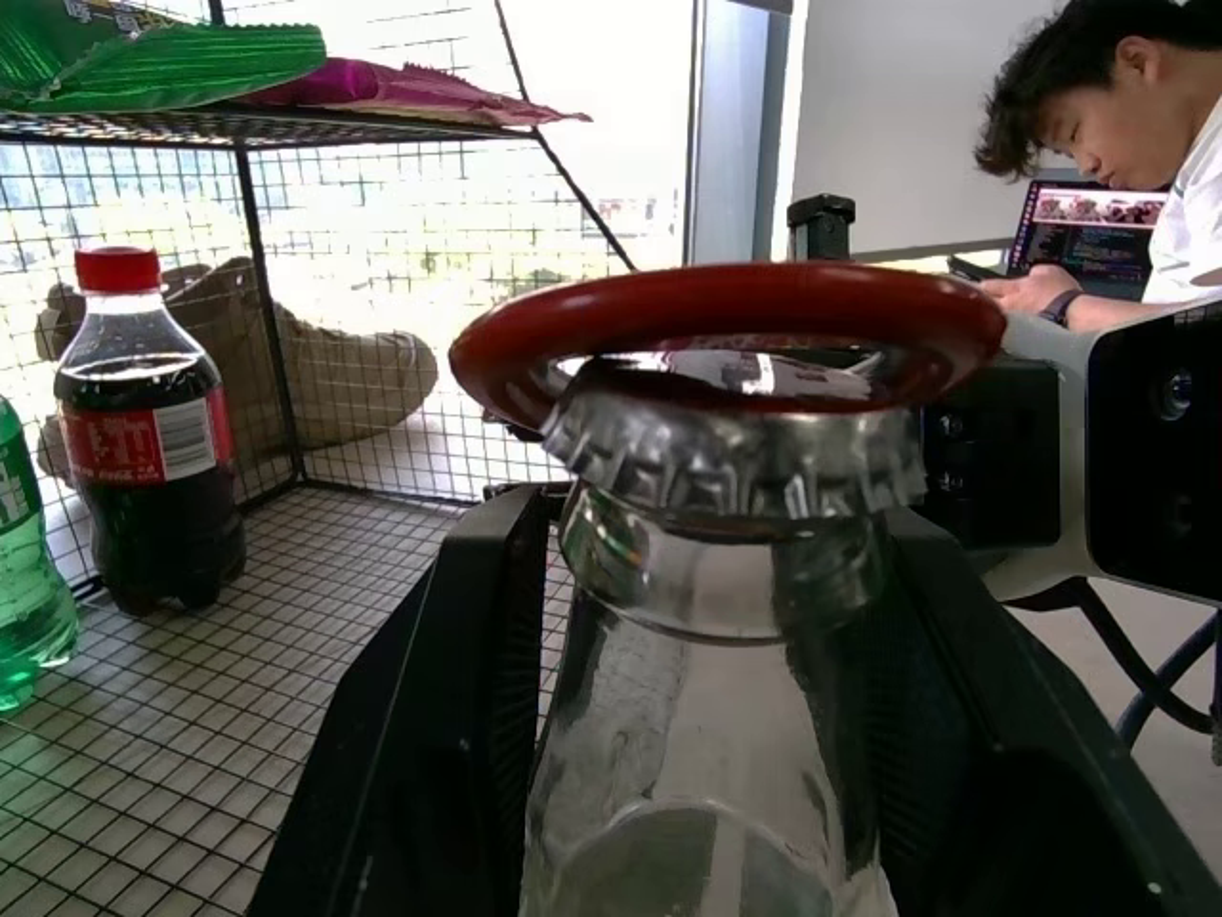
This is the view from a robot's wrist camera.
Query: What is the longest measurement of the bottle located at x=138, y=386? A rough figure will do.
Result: 15 cm.
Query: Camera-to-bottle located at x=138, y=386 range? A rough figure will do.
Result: 29 cm.
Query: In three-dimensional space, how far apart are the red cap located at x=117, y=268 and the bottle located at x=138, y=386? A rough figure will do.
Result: 5 cm.
